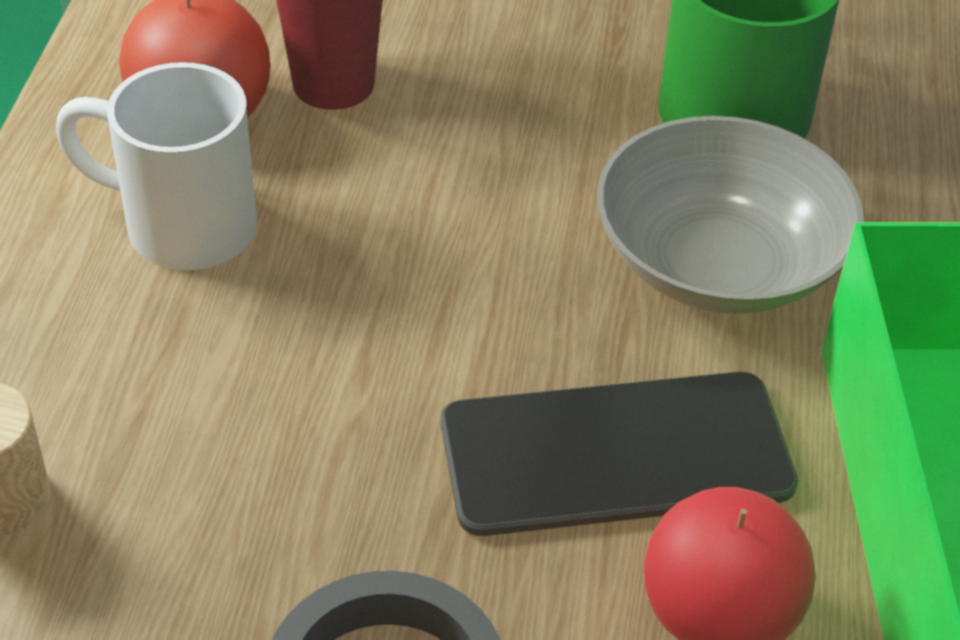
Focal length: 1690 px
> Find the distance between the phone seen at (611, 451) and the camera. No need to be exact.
783 mm
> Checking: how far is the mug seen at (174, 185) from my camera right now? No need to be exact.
823 mm
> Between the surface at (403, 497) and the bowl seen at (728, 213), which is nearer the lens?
the surface at (403, 497)
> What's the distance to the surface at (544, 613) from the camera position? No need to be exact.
732 mm
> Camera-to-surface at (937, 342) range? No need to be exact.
836 mm
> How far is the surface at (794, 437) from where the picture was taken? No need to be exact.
803 mm
